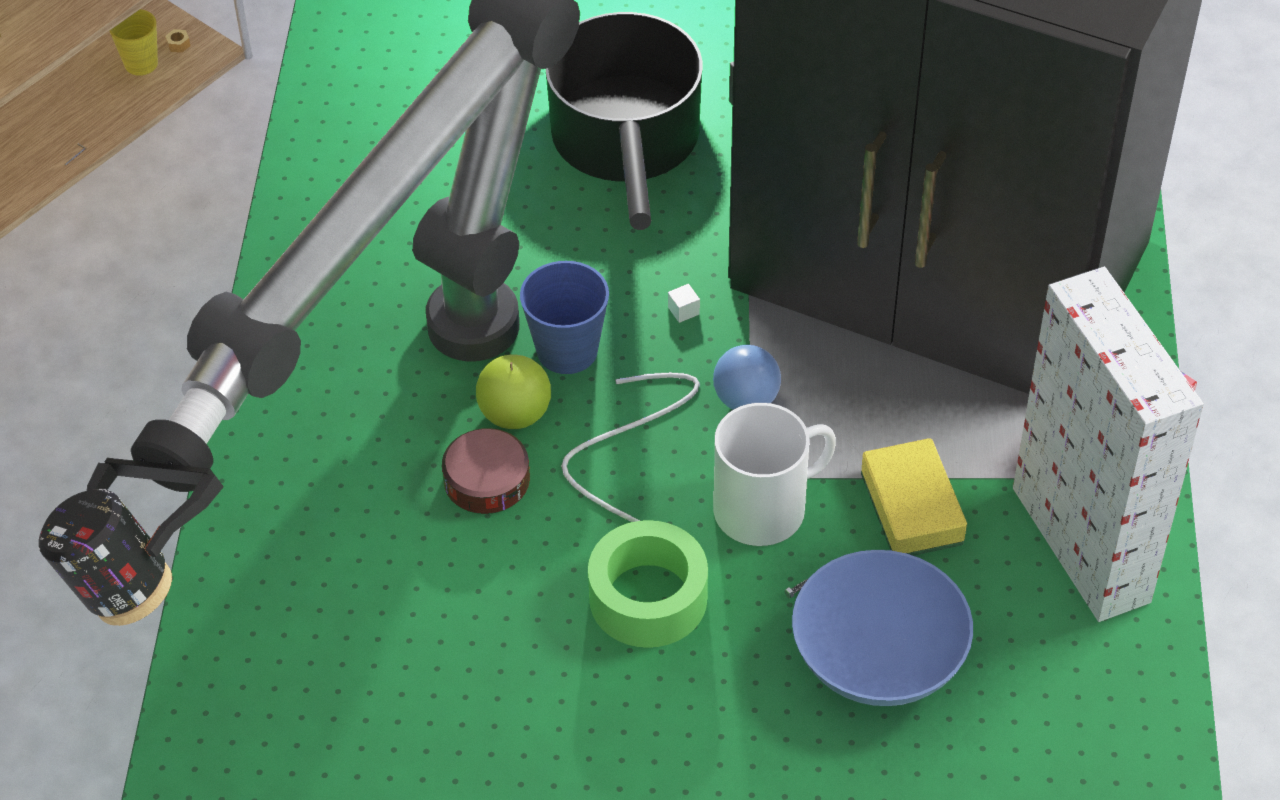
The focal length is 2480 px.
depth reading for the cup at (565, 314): 2.55 m
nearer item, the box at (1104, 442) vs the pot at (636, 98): the box
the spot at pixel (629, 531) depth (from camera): 2.34 m
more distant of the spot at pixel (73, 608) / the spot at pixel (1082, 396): the spot at pixel (73, 608)
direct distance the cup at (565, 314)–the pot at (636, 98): 0.34 m
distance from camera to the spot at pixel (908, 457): 2.41 m
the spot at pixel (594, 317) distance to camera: 2.46 m
